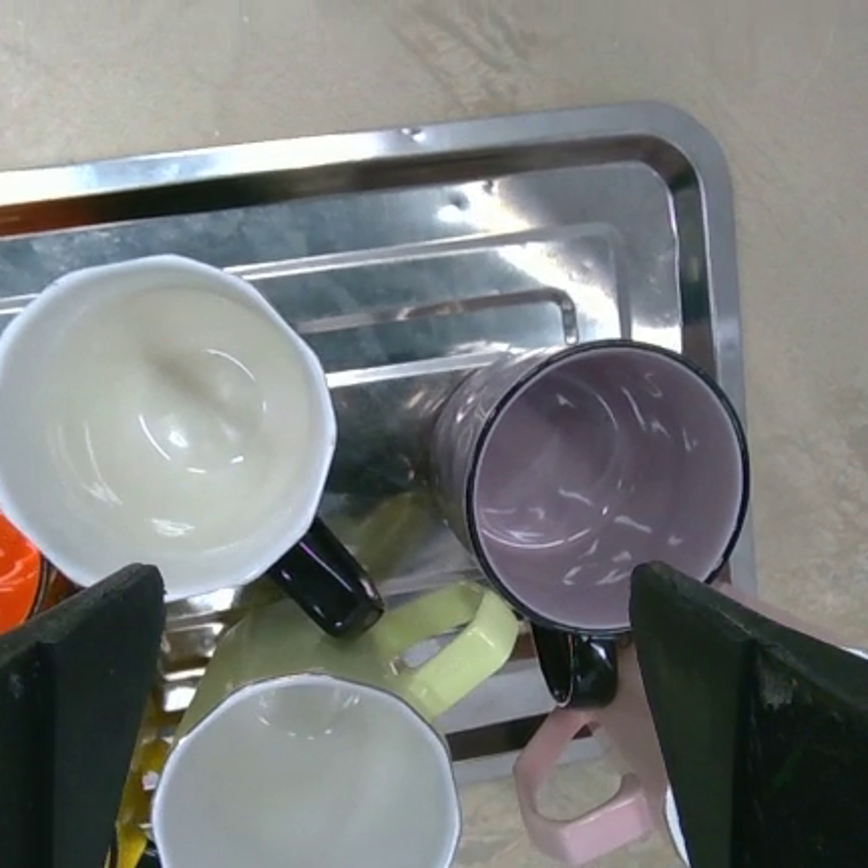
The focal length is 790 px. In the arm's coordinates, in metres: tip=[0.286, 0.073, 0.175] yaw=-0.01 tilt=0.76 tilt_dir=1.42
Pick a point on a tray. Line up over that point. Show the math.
Tray: pixel (435, 250)
Where the gripper would land: (342, 471)
Error right in the image ≈ 0.036 m
Error up in the image ≈ 0.084 m
Image right, in the arm's axes = (cos(yaw), sin(yaw)) = (cos(-0.01), sin(-0.01)) = (1.000, -0.010)
Image up, in the arm's axes = (-sin(yaw), cos(yaw)) = (0.010, 1.000)
Move = error right * image right + error up * image up = 0.036 * (1.000, -0.010) + 0.084 * (0.010, 1.000) = (0.037, 0.084) m
New position = tip + move = (0.286, 0.073) + (0.037, 0.084) = (0.323, 0.157) m
Length of the move = sqrt(0.037^2 + 0.084^2) = 0.092 m
Lined up already (within 0.02 m)? 0.092 >= 0.02, so no
